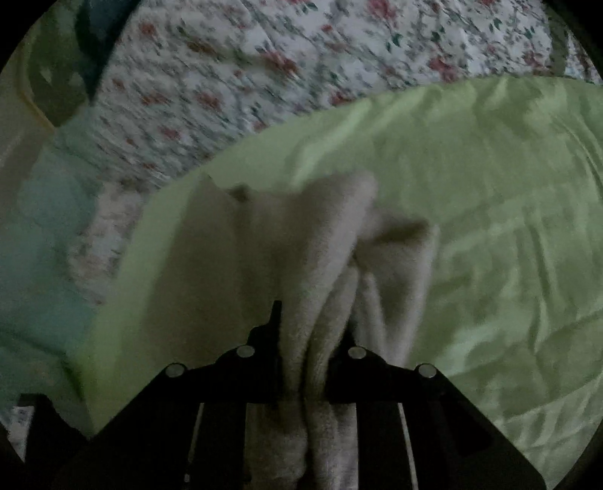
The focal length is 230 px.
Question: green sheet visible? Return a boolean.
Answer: True

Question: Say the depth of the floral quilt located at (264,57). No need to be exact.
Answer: About 21 centimetres.

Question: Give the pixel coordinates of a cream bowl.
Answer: I can't see the cream bowl here.

